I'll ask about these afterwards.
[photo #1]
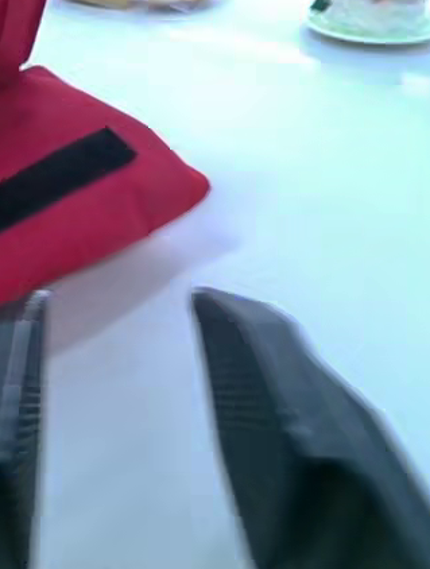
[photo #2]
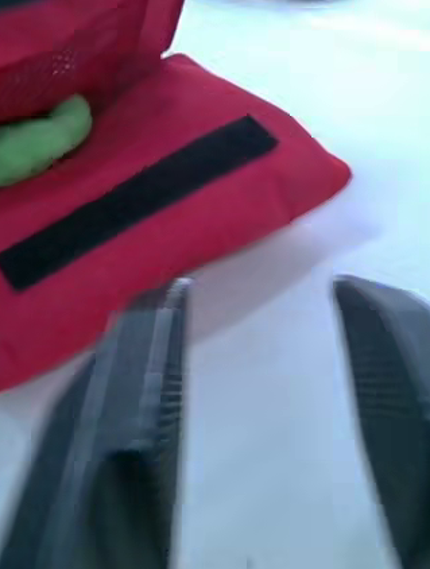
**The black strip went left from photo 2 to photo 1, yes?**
yes

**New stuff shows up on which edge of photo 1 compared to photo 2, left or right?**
right

